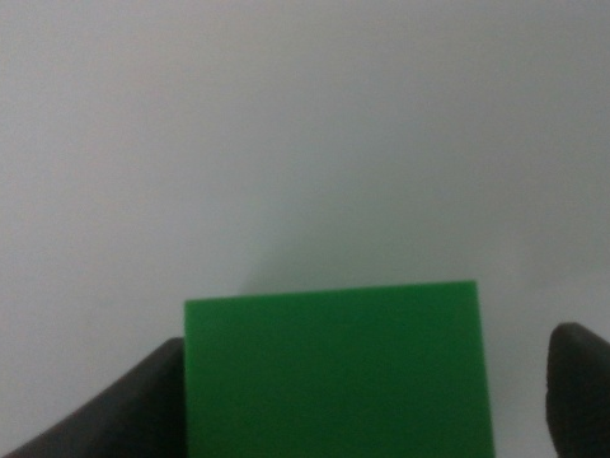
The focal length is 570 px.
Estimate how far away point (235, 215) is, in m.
0.166
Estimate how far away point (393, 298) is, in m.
0.111
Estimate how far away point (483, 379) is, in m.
0.109
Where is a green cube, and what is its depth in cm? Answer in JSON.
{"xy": [334, 374], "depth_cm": 10.8}
